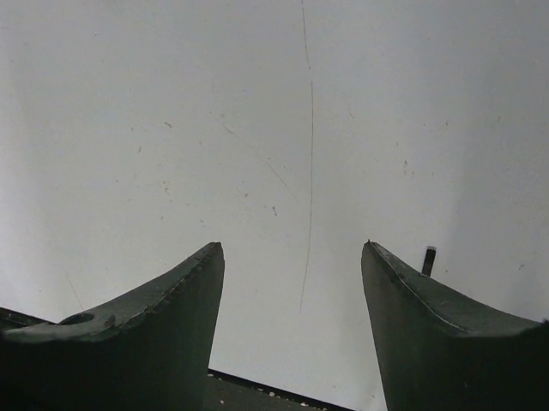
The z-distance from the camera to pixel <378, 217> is twenty-seven centimetres.
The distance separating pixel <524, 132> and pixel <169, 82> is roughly twenty-five centimetres.
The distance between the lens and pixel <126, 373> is six centimetres.
